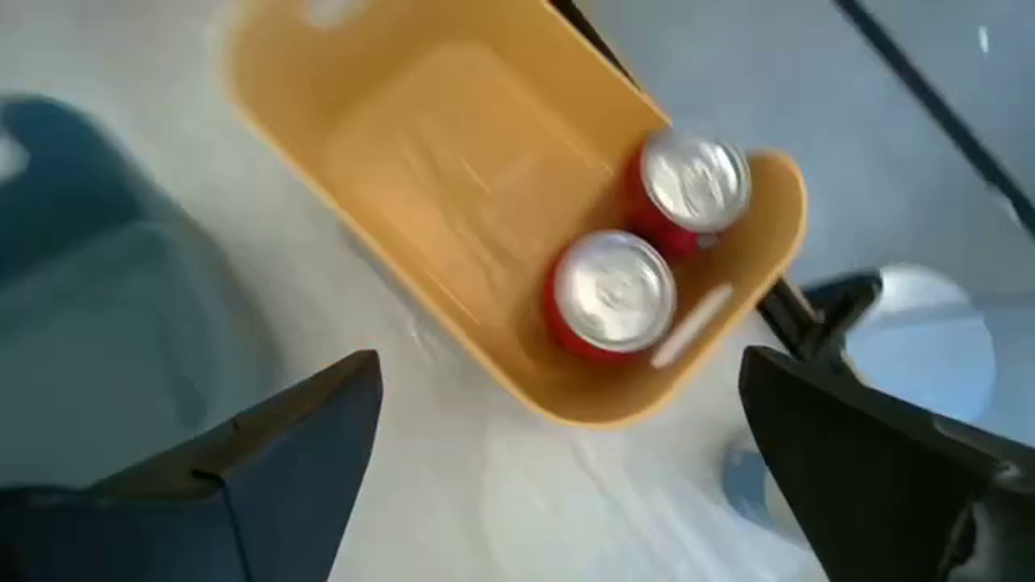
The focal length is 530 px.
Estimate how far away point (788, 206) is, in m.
0.268
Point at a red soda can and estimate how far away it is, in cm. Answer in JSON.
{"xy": [608, 282], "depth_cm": 24.1}
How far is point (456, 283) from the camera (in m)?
0.356
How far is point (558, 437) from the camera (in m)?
0.350
